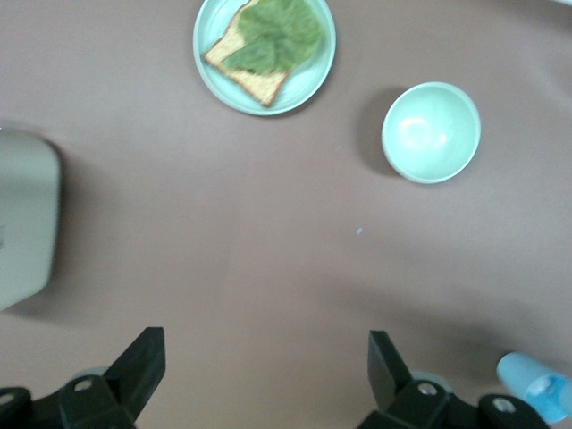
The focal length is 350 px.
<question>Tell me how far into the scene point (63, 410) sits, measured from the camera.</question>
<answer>From the lens, point (63, 410) is about 9.4 centimeters away.</answer>
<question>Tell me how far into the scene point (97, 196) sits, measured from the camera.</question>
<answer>From the lens, point (97, 196) is about 53.7 centimeters away.</answer>
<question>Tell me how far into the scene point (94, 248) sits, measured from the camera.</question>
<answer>From the lens, point (94, 248) is about 54.8 centimeters away.</answer>
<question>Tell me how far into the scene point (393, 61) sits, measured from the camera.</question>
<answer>From the lens, point (393, 61) is about 51.3 centimeters away.</answer>
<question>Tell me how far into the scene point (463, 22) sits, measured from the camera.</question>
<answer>From the lens, point (463, 22) is about 50.7 centimeters away.</answer>
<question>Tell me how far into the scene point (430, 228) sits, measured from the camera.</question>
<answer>From the lens, point (430, 228) is about 54.7 centimeters away.</answer>
